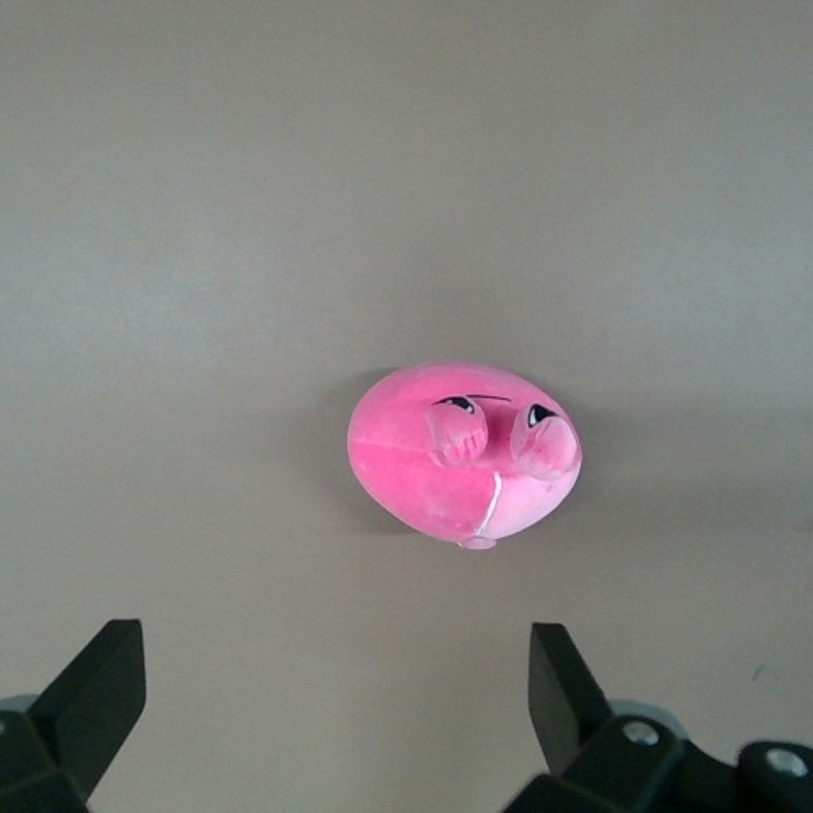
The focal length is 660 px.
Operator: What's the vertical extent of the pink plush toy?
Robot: about 18.1 centimetres
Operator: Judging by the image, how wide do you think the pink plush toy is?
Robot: about 17.5 centimetres
